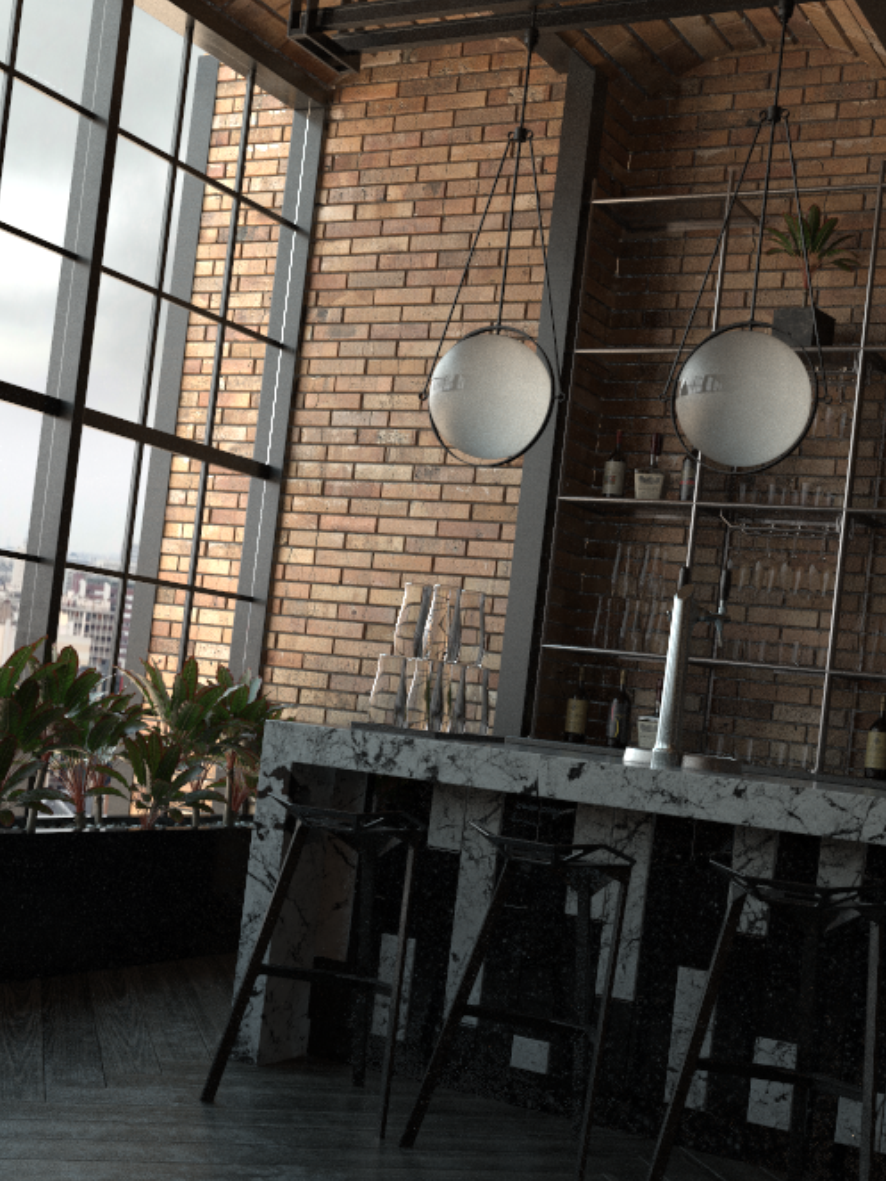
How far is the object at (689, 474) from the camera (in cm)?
598.9
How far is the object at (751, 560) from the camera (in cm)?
592.3
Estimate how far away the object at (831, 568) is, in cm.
577.6
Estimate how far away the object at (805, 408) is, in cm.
588.6
